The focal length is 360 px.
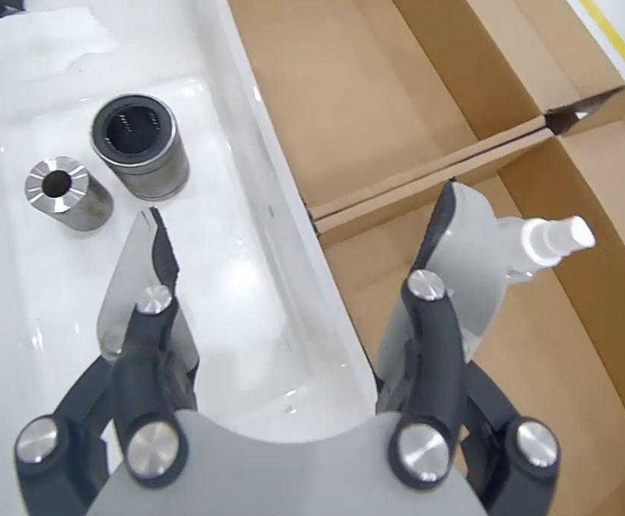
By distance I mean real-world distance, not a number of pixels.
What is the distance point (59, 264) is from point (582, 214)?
0.397 metres

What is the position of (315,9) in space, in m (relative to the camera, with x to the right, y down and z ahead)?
(0.001, -0.245, 0.322)

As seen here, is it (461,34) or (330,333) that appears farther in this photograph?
(461,34)

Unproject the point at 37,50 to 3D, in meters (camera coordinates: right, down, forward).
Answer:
(-0.186, -0.137, 0.211)

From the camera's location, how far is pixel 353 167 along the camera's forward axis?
30.3 centimetres

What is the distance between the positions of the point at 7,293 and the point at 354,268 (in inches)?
9.80

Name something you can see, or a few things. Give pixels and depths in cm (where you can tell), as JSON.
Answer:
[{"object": "linear bearing", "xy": [139, 144]}, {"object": "smaller steel bushing", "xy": [65, 193], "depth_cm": 22.4}]

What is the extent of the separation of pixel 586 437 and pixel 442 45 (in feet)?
1.182

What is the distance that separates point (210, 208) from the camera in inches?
10.97

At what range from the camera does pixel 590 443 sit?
304 mm

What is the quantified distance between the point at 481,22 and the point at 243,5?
0.712 feet

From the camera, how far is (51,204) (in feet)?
0.693

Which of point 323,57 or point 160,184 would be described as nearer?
point 160,184

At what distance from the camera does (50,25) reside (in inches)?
7.80

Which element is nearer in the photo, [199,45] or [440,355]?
[440,355]

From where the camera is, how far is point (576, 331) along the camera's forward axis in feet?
1.045

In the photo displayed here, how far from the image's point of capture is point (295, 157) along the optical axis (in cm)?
29.5

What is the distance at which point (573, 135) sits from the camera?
0.281 metres
